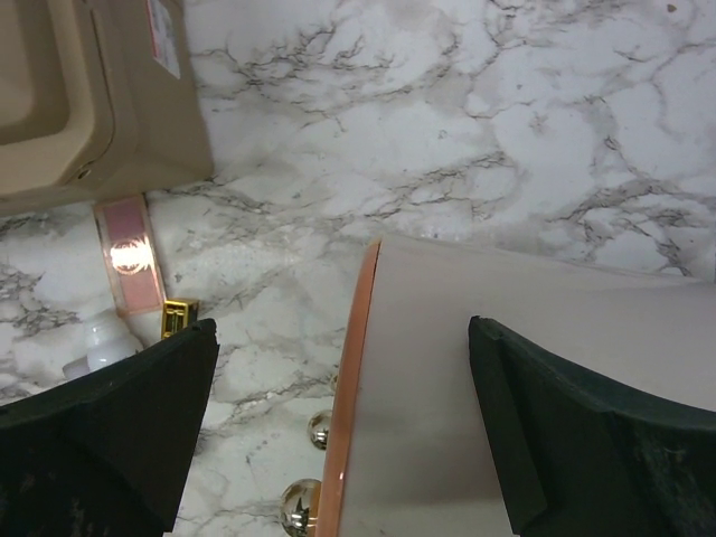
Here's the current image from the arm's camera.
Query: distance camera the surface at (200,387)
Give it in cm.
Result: 13.3 centimeters
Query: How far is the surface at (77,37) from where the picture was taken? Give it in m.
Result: 0.196 meters
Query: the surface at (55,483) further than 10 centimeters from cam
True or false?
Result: false
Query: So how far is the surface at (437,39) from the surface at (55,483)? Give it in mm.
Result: 388 millimeters
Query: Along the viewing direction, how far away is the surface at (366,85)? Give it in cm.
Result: 37.0 centimeters
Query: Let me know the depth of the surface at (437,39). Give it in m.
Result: 0.363 meters
